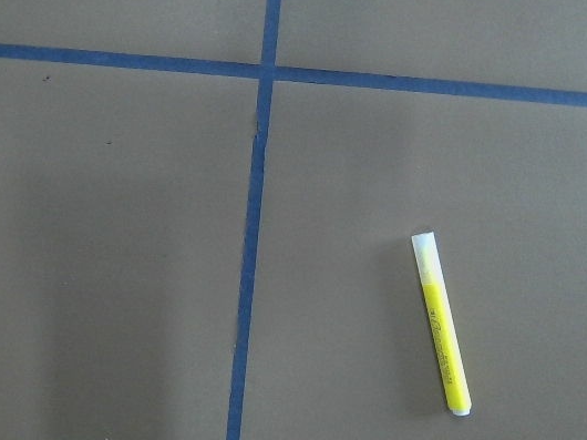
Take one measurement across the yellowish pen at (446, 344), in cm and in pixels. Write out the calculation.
Actual size ≈ 13.4 cm
Opposite edges: (422, 234), (462, 415)
Size in pixels = √((462 - 422)² + (415 - 234)²) = 185 px
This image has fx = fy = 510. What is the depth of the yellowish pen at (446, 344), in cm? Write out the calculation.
Depth = focal length × actual size / size in pixels = 510 × 13.4 / 185 = 36.9 cm
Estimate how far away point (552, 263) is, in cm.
37.3
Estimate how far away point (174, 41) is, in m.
0.37
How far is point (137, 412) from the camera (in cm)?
37.9
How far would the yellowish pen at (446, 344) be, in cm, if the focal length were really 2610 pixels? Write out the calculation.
Depth = focal length × actual size / size in pixels = 2610 × 13.4 / 185 = 189.0 cm
